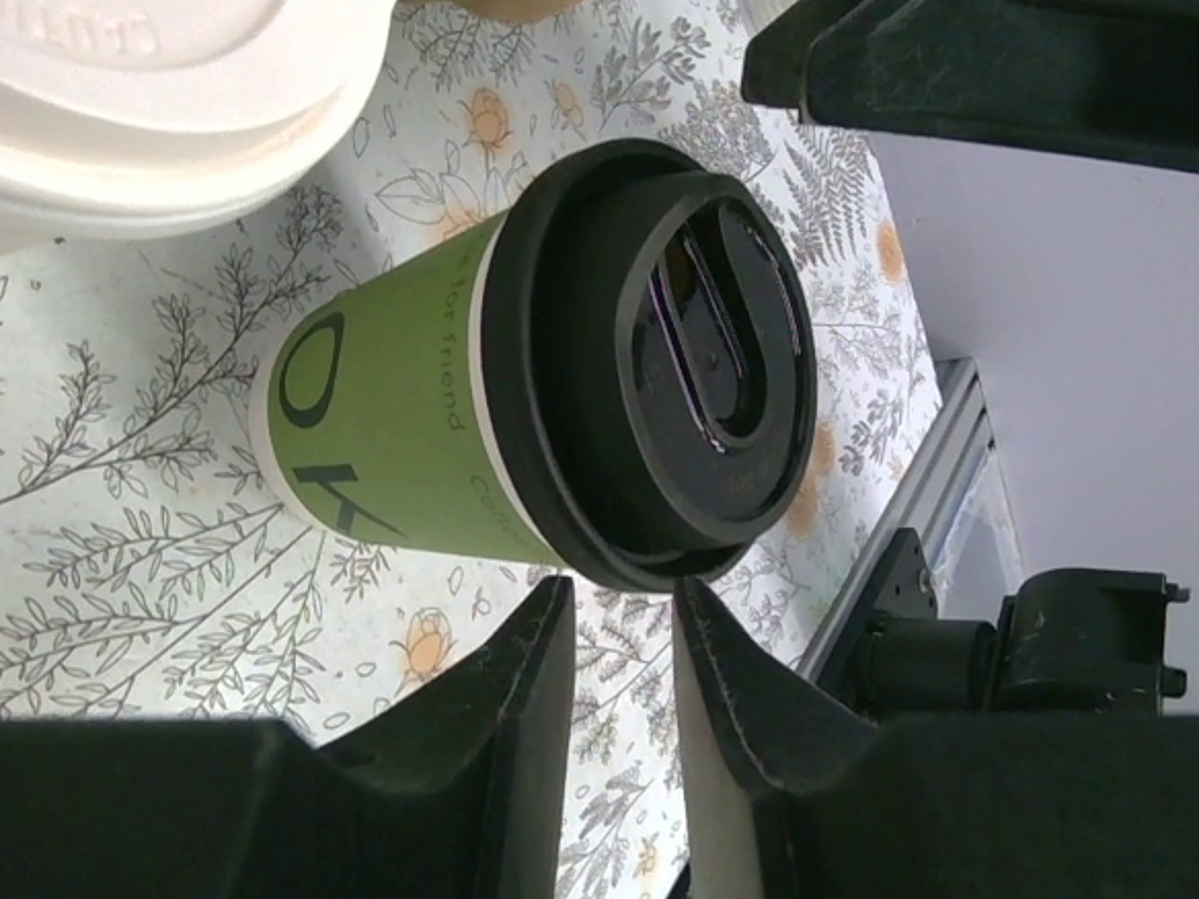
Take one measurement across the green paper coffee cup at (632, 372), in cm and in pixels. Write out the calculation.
Real size ~ 11.9 cm
Endpoints: (356, 539), (795, 274)
Size in the image = sqrt((795 - 356)**2 + (539 - 274)**2) = 513 px
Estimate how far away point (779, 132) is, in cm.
46.5
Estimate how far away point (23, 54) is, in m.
0.082
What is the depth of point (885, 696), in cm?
45.3
